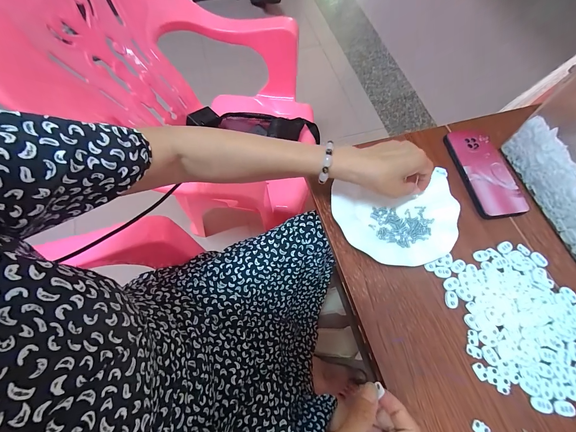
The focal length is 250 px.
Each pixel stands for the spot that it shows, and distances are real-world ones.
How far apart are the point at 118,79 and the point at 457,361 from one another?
75.9 centimetres

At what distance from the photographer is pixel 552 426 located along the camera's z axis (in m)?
0.297

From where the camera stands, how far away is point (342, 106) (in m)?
1.244

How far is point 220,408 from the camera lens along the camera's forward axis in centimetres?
38.1

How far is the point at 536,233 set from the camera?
0.402 metres

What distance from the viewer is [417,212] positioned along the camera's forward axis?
15.57 inches

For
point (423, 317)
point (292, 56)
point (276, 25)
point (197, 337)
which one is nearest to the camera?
point (423, 317)

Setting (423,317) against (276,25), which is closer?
(423,317)

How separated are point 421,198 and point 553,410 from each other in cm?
29.4

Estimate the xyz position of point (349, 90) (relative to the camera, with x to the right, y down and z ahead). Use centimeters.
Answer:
(30.1, -61.3, 123.8)

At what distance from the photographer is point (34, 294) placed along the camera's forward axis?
0.176 meters

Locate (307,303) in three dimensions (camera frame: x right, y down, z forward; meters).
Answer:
(0.046, 0.197, 0.571)

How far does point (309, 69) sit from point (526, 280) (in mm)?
1179

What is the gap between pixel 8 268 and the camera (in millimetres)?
164

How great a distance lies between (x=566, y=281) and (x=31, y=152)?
631 mm

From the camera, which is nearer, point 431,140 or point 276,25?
point 431,140

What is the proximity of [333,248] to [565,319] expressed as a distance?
31.6cm

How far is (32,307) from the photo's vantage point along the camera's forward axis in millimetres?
177

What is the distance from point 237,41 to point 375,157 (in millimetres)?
555

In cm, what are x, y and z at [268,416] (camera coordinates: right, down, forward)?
(-3.0, 31.5, 39.9)

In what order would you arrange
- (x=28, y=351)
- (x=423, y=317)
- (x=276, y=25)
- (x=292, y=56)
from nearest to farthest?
1. (x=28, y=351)
2. (x=423, y=317)
3. (x=276, y=25)
4. (x=292, y=56)

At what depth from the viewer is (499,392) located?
0.306m

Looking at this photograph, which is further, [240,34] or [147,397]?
[240,34]
